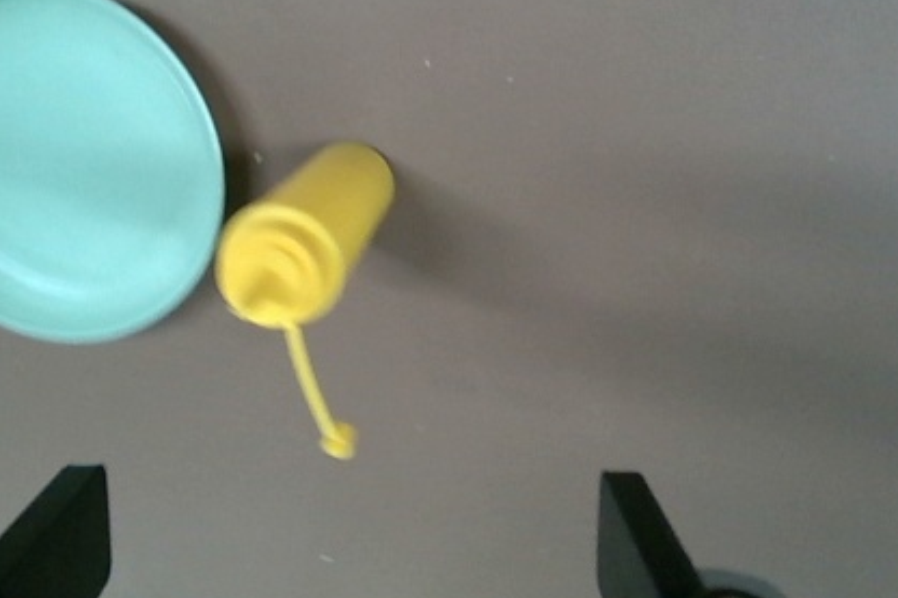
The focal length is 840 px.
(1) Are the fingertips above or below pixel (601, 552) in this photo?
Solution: Above.
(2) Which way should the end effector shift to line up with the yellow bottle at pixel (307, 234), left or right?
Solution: Left.
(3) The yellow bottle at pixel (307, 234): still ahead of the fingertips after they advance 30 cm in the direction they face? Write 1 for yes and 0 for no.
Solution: 0
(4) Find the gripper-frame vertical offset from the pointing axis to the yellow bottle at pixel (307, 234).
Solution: Up 2.4 cm.
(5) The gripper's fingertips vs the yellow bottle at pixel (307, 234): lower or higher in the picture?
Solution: Lower.
